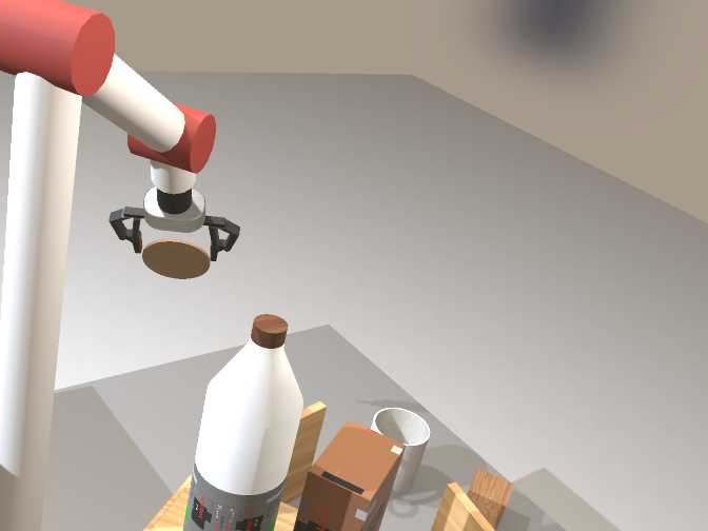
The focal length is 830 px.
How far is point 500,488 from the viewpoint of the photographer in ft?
4.070

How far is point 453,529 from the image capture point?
3.448ft

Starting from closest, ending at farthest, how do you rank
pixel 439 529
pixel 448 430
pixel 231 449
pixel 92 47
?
pixel 92 47 → pixel 231 449 → pixel 439 529 → pixel 448 430

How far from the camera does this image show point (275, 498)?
77.2 cm

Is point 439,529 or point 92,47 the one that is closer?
point 92,47

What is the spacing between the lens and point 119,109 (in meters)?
0.733

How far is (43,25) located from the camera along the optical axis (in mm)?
613

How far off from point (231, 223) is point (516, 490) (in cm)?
66.7

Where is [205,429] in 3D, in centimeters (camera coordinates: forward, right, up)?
(73.7, -13.2, -14.6)

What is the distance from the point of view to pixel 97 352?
2.683m

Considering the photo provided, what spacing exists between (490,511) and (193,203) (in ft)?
2.078

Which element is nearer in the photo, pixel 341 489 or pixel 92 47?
pixel 92 47

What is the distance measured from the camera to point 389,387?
1.513m

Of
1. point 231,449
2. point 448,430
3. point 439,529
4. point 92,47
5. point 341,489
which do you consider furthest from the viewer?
point 448,430

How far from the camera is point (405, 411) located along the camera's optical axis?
128.7 cm

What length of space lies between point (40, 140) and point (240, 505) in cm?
36.0

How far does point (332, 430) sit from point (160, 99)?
73.4 centimetres

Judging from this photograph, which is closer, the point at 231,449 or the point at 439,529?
the point at 231,449

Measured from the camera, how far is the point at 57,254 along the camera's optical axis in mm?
708

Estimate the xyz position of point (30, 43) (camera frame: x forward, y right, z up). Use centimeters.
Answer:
(61.5, -24.0, 16.4)

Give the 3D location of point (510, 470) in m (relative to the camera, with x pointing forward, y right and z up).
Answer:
(2.614, 0.496, -0.649)

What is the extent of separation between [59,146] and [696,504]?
2571mm

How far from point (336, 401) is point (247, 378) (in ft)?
2.438
